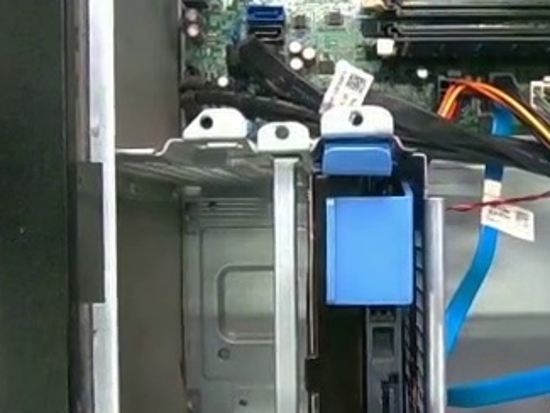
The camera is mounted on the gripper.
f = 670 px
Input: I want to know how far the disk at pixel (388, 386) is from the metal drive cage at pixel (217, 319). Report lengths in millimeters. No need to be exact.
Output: 164 mm
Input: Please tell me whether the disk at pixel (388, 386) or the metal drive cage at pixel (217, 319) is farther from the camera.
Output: the metal drive cage
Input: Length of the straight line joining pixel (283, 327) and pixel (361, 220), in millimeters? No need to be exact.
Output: 33 mm
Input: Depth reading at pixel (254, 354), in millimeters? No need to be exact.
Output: 318 mm
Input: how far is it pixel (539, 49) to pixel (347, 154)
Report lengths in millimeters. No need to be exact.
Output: 162 mm
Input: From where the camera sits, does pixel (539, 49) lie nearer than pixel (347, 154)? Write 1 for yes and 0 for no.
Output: 0
